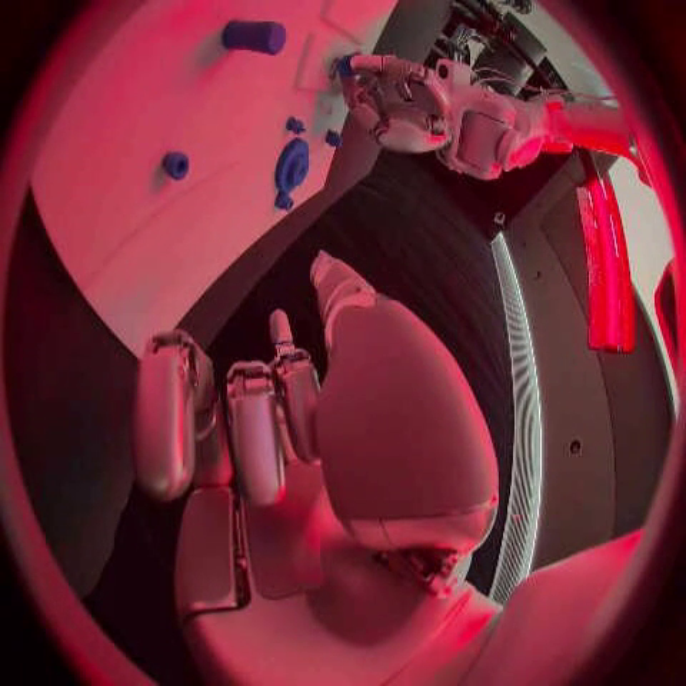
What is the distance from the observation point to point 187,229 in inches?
4.94

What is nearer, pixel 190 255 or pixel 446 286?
pixel 190 255

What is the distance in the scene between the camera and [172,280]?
0.14 metres

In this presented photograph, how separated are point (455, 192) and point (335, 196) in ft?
8.50

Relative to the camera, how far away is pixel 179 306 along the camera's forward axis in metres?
0.16

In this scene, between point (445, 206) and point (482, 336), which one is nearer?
point (482, 336)

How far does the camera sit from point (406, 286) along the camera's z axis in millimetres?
1023

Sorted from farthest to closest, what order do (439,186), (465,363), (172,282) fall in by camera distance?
(439,186) → (465,363) → (172,282)

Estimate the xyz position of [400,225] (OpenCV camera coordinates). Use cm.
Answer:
(44.6, -67.0, 123.1)

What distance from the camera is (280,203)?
23.3cm

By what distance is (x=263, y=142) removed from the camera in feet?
0.48

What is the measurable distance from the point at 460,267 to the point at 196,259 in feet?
5.54

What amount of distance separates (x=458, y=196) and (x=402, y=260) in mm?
1955

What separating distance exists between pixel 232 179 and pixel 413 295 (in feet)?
3.37

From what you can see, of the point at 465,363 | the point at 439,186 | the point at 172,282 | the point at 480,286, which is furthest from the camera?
the point at 439,186

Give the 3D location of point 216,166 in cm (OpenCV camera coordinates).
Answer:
(-10.1, -11.8, 11.5)

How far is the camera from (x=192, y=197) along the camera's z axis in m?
0.11

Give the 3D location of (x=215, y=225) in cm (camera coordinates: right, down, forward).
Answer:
(-12.3, -9.4, 15.6)

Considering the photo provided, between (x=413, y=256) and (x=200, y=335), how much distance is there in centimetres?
122.1

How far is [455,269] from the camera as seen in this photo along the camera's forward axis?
4.219ft

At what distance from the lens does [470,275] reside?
1.36 meters

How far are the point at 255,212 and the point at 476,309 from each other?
1522mm

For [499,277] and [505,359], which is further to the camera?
[499,277]
